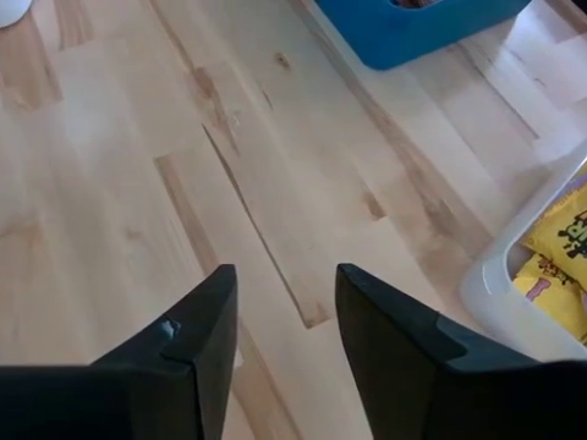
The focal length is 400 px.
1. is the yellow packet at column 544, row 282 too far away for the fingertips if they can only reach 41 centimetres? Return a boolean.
False
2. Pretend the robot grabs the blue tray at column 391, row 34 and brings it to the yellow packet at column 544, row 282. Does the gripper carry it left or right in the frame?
Right.
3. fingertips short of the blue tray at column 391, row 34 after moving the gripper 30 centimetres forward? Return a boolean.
False
